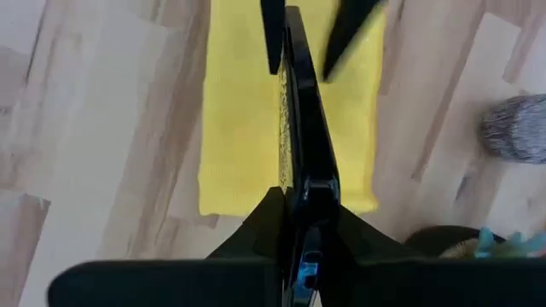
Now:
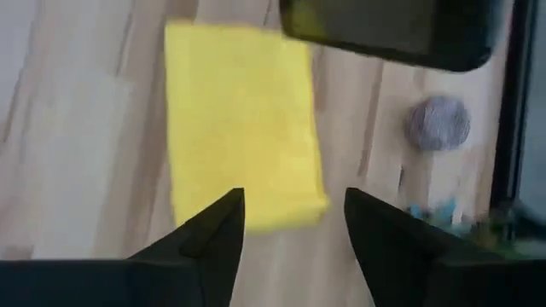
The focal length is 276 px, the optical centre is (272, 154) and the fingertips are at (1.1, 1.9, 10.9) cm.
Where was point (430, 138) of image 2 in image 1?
[514, 147]
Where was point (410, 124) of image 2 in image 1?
[489, 127]
